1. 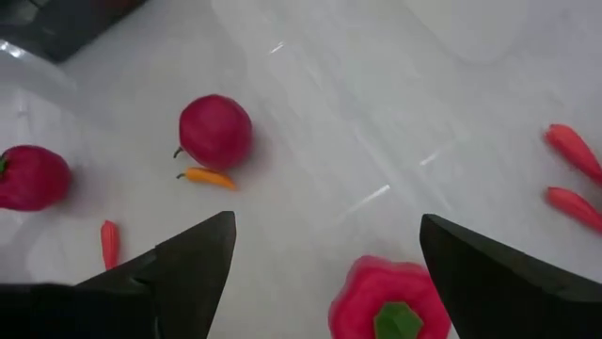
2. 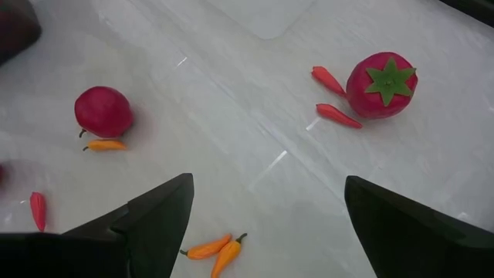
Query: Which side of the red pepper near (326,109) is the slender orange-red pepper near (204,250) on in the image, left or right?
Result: left
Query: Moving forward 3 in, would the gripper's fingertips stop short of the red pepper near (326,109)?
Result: yes
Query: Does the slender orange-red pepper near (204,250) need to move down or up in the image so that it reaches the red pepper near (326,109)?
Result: up
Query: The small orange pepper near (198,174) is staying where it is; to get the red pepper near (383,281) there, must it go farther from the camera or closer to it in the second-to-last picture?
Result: farther
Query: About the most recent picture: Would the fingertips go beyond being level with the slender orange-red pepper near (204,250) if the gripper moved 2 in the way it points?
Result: no
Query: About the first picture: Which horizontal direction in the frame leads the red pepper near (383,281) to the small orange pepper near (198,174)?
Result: left
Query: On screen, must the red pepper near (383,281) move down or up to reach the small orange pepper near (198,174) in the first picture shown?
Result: up
